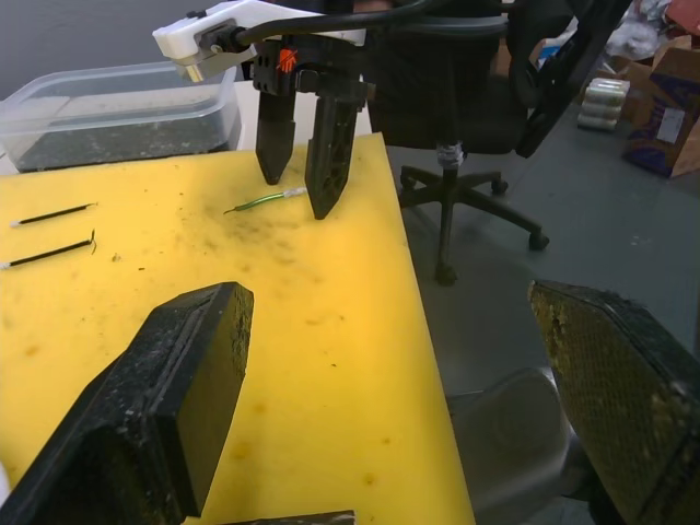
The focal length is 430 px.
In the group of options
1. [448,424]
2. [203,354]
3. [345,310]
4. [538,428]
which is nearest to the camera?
[203,354]

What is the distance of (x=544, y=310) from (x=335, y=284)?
0.16 meters

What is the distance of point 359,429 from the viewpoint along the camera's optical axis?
0.18 metres

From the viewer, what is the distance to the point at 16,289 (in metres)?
0.26

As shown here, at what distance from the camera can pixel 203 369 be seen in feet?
0.22

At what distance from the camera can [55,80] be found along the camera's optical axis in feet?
1.53

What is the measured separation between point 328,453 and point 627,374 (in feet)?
0.45

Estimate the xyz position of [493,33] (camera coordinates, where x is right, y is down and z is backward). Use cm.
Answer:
(29.2, -46.2, -85.5)

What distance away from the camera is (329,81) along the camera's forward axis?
237 mm

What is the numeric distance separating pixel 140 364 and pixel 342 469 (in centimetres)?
13.2

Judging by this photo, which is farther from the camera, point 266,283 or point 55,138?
point 55,138

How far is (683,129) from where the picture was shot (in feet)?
4.85

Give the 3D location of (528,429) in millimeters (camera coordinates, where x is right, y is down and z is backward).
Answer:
(137, 126, -324)

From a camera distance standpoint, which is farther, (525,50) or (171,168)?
(525,50)

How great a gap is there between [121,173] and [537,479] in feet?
1.33

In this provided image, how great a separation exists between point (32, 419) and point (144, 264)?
0.351ft

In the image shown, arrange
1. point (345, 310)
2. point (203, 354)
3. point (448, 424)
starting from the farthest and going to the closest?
point (345, 310) → point (448, 424) → point (203, 354)

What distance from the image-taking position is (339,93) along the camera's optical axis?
241 mm

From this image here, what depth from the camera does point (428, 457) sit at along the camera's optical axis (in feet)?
0.57

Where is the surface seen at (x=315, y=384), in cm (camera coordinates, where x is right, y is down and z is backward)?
(-1.5, 5.7, -20.2)

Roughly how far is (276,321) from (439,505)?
117 millimetres

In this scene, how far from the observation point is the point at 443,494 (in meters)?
0.16

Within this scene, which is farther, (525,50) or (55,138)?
(525,50)
